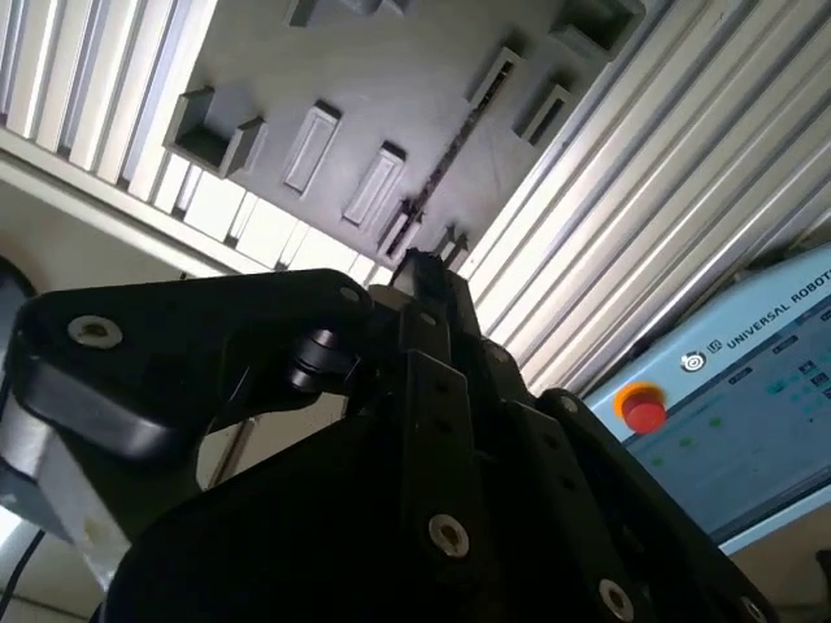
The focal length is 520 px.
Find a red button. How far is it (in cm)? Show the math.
Position in the image: (644, 414)
Edges: (635, 393), (652, 431)
Size in pixels = sqrt((652 - 635)**2 + (431 - 393)**2) = 42 px
Physical size ~ 3.0 cm
Depth = focal length * physical size / size in pixels = 520 * 3.0 / 42 = 37.1 cm
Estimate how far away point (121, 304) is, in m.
0.081
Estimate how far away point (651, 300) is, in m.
0.380
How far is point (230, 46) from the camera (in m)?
0.301
